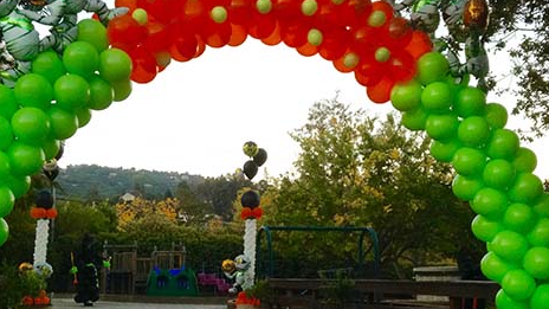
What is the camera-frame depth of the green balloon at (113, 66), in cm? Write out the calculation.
Edge pixels: (113, 48), (113, 84)
True size across the line of sight ≈ 32.3 cm
Size in the image = 84 − 48 = 36 px
Focal length ≈ 620 px
Distance = focal length × true size ÷ size in the image = 620 × 32.3 ÷ 36 = 556.3 cm
